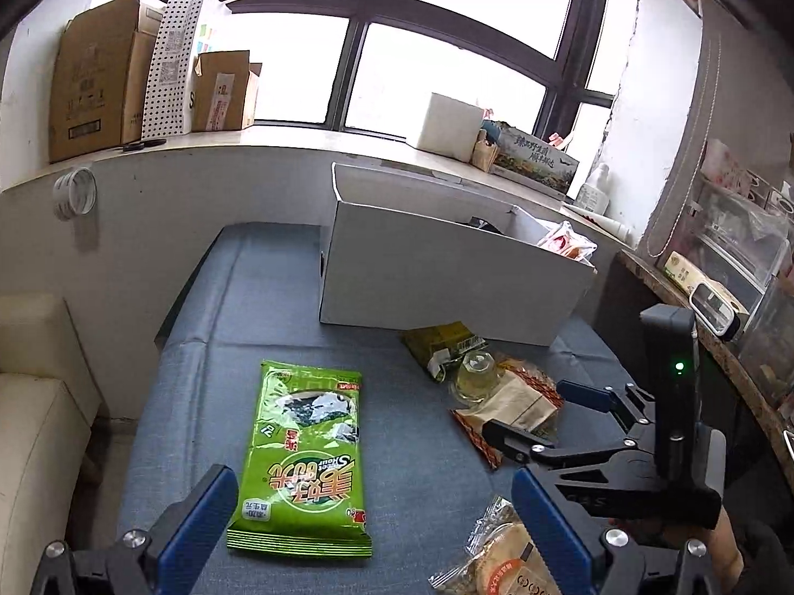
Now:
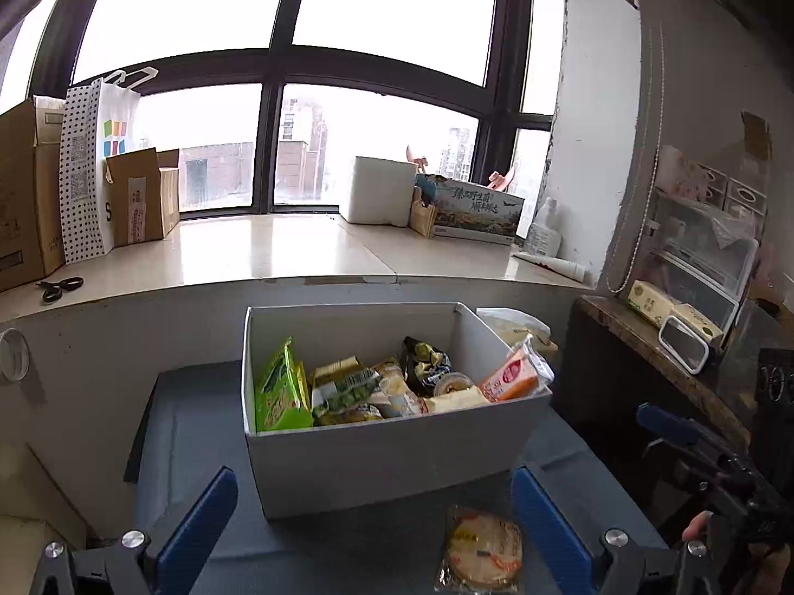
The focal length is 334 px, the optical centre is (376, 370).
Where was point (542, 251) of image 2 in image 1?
[590, 208]
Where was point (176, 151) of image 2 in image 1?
[259, 65]
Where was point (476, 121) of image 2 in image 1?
[543, 88]
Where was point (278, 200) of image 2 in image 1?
[349, 124]
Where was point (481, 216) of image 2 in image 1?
[538, 166]
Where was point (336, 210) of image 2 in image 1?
[403, 140]
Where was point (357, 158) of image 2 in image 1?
[433, 94]
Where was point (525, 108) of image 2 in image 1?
[591, 85]
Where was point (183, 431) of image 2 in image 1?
[246, 258]
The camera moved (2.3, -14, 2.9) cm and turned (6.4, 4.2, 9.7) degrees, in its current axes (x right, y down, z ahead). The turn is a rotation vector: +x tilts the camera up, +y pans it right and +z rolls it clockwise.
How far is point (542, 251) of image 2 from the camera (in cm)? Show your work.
Match in image 1: (590, 208)
Lens distortion: too large to triangulate
Depth: about 76.4 cm
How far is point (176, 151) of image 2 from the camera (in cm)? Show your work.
Match in image 1: (259, 65)
Lens distortion: too large to triangulate
Depth: about 62.5 cm
